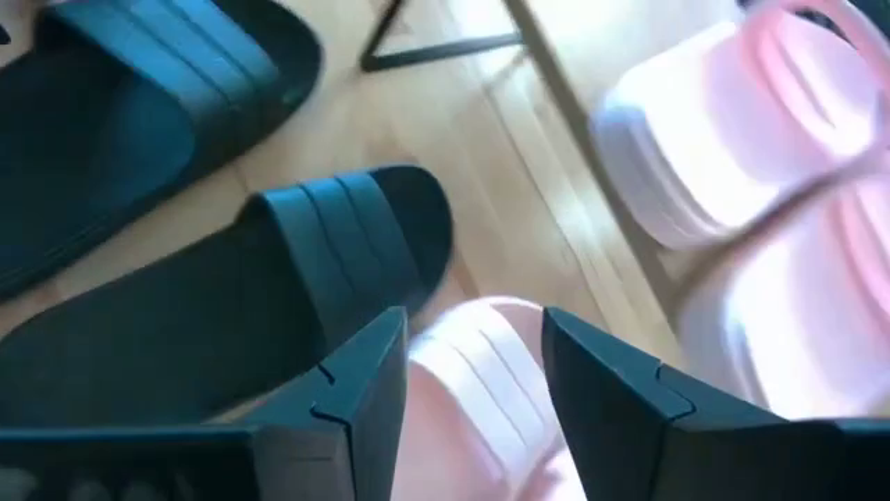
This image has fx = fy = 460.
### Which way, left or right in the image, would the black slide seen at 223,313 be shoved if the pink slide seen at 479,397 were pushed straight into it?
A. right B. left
B

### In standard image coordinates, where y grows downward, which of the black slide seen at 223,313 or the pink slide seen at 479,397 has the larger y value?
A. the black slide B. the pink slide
B

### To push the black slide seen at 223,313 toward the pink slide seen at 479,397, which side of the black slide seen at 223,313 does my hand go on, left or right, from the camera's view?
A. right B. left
B

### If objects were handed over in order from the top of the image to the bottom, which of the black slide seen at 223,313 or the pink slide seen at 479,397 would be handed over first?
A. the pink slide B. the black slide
B

